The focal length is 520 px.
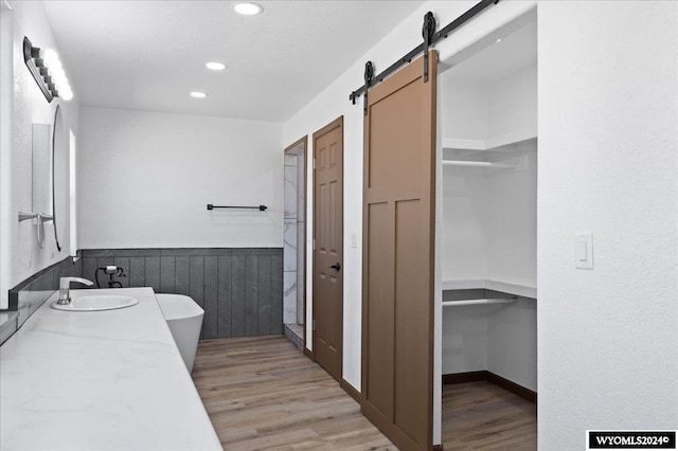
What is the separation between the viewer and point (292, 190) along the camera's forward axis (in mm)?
5832

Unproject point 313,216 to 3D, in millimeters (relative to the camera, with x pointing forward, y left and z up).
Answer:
(4730, 236, 82)

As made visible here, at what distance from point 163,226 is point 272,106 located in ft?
5.56

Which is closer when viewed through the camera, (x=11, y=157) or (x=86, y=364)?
(x=86, y=364)

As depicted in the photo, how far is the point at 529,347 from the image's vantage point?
3.71 metres

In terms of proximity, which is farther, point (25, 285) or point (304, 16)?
point (304, 16)

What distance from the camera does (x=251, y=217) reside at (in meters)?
5.71

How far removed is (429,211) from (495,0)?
38.6 inches

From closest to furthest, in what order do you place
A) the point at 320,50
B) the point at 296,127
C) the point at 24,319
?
the point at 24,319 < the point at 320,50 < the point at 296,127

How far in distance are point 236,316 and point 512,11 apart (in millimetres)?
4416

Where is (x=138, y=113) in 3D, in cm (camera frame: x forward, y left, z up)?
(528, 204, 113)

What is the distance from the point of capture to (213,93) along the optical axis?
4.56m

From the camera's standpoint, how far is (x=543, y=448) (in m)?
1.83

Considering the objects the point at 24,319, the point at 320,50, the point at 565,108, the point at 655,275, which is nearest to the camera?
the point at 655,275

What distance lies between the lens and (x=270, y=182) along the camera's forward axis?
577cm

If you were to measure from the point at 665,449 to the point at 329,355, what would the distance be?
3.03 metres

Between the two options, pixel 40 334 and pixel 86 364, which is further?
pixel 40 334

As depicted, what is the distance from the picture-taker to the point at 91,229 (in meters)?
5.12

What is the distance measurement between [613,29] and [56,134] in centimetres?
305

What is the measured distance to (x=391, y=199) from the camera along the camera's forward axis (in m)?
2.98

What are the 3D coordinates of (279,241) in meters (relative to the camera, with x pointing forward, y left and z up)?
(5.79, 0.67, -0.18)

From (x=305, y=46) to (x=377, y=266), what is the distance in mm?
1471

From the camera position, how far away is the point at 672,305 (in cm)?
138
